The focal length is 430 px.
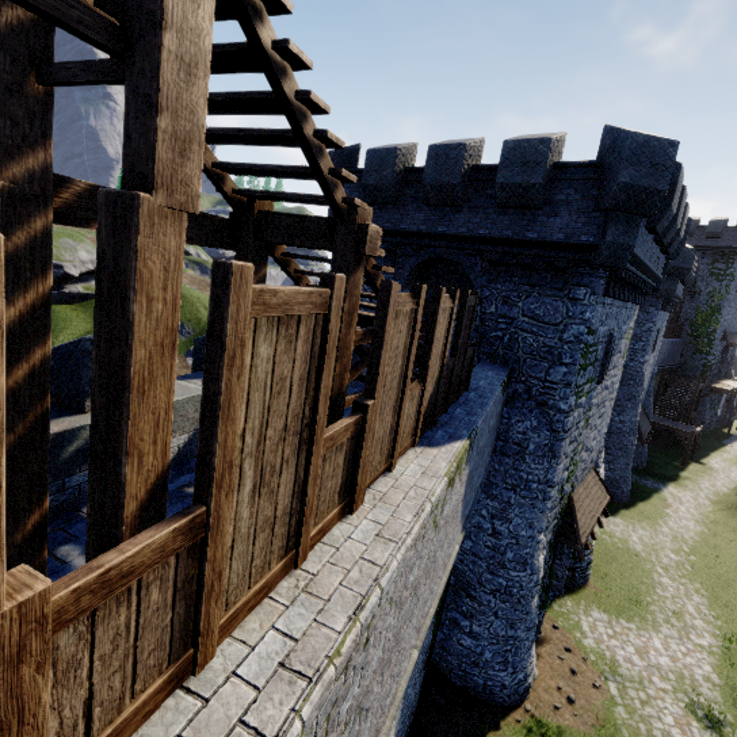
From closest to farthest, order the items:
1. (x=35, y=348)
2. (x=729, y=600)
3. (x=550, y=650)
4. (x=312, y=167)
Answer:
(x=35, y=348) < (x=312, y=167) < (x=550, y=650) < (x=729, y=600)

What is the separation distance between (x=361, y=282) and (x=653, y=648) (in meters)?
20.8

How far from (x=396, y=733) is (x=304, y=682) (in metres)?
10.1

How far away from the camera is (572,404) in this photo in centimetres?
1302

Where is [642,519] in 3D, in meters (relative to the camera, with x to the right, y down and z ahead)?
(17.44, 9.55, 28.15)

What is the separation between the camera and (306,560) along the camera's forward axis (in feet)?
11.4

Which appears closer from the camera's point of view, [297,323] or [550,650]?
[297,323]

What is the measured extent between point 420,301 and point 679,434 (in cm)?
4256

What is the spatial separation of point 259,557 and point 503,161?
12.7 meters

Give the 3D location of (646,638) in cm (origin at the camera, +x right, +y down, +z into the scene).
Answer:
(1125, 1088, 1810)

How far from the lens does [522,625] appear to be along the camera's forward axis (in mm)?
13957

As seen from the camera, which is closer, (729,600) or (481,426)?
(481,426)

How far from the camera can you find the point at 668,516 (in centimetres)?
2907

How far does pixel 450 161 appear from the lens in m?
13.2

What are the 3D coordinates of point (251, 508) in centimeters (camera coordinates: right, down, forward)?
(-70, 84, 263)

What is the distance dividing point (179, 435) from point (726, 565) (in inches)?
1191

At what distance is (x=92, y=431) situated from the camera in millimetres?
2583

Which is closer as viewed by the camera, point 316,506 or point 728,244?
point 316,506

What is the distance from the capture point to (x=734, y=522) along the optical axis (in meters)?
29.1

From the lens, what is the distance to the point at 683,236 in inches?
733

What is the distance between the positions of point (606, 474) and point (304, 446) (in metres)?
31.9

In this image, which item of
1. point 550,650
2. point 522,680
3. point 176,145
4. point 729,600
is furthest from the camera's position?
point 729,600

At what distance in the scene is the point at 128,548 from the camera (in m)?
1.82
